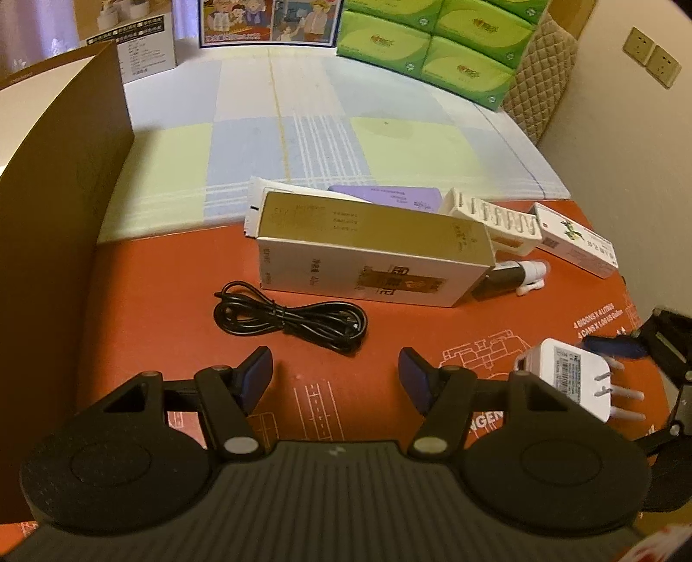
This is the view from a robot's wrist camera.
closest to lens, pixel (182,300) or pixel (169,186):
Pixel (182,300).
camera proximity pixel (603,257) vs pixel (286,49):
Pixel (603,257).
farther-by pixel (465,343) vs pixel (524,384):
13.6 cm.
